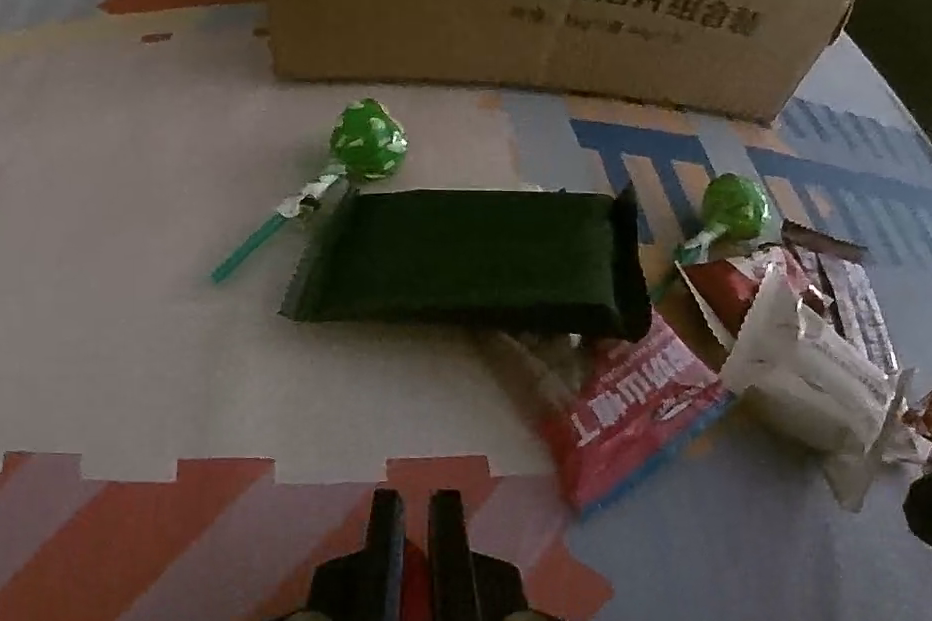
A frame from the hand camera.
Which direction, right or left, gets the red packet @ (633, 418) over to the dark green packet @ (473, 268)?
left
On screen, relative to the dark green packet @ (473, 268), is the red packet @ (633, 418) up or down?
down
